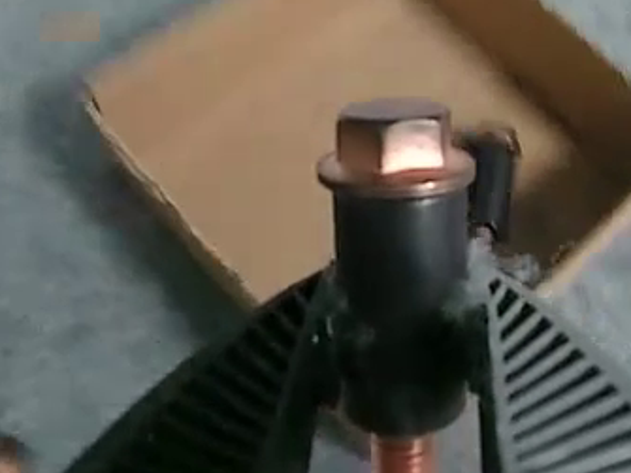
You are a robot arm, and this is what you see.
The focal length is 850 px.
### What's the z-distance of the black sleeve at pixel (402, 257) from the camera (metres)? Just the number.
0.110

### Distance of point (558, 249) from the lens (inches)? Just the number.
12.8

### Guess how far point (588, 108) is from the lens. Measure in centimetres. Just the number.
32.0

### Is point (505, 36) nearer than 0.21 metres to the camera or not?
no

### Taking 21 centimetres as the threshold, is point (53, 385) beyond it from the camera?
yes

